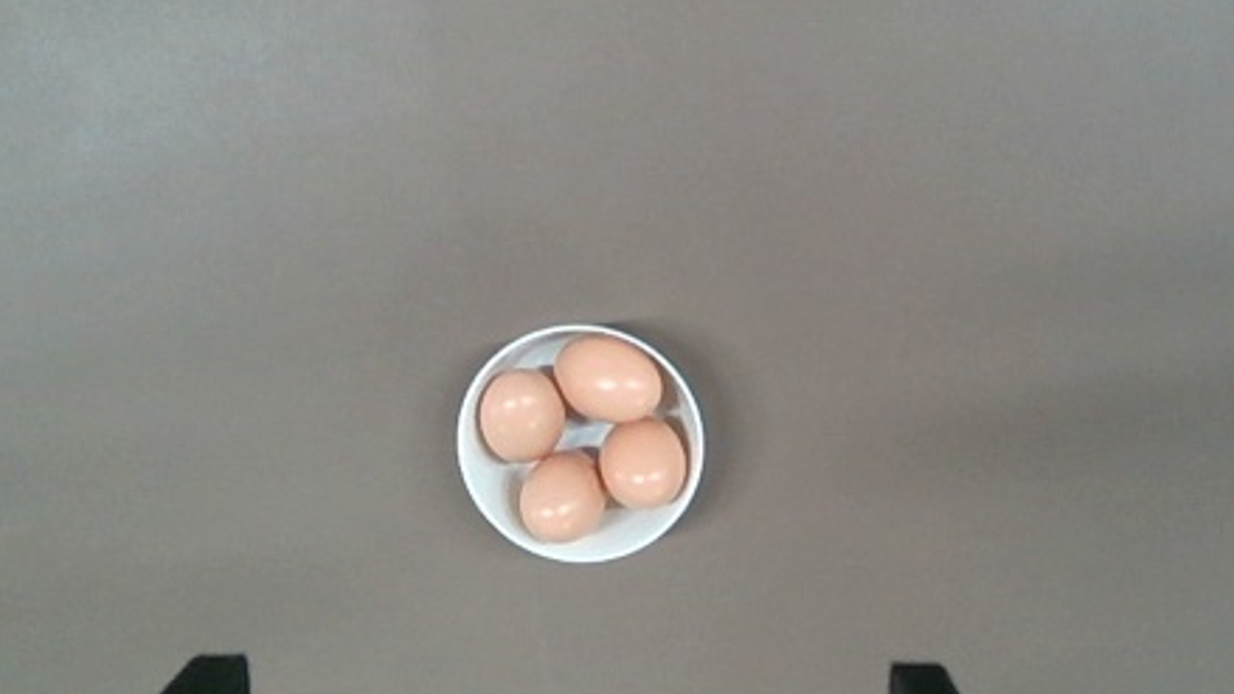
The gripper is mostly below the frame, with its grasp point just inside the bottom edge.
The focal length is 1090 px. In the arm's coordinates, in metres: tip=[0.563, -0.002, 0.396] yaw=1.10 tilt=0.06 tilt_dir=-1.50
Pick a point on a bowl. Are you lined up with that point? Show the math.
Bowl: pixel (580, 442)
Going straight down, the gripper lands at: (659, 295)
Gap right in the image: about -0.040 m
Gap up in the image: about -0.073 m
Image right, in the arm's axes = (cos(yaw), sin(yaw)) = (cos(1.10), sin(1.10)) = (0.454, 0.891)
Image up, in the arm's axes = (-sin(yaw), cos(yaw)) = (-0.891, 0.454)
Move = gap right * image right + gap up * image up = -0.040 * (0.454, 0.891) + (-0.073) * (-0.891, 0.454) = (0.047, -0.069) m
Target = tip + move = (0.563, -0.002) + (0.047, -0.069) = (0.610, -0.071) m
Length of the move = sqrt(0.047^2 + (-0.069)^2) = 0.083 m
Lined up (within 0.02 m)? 0.083 >= 0.02, so no
